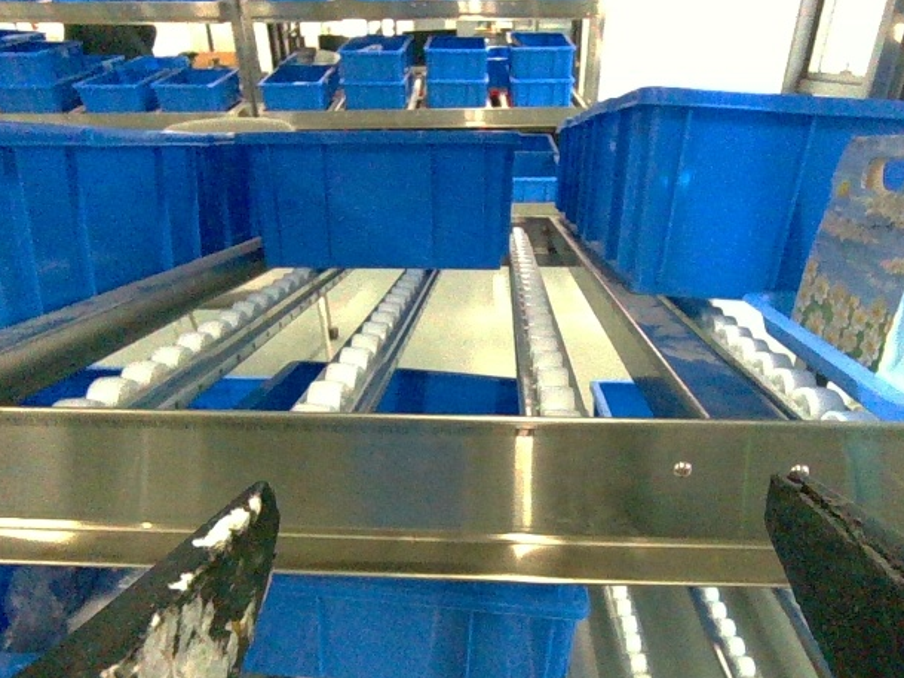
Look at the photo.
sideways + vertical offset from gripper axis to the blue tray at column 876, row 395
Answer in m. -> 0.200 to the right, 0.101 down
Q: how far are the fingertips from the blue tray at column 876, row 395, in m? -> 0.290
